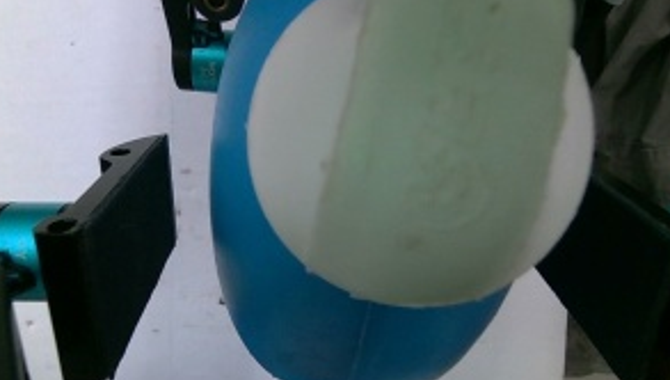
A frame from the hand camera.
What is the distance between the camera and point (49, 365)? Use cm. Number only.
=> 38.7
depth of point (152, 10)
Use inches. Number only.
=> 14.1
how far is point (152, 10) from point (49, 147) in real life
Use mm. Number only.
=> 133
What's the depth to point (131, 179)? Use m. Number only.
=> 0.084
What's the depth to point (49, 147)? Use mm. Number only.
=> 368
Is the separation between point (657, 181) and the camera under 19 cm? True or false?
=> false
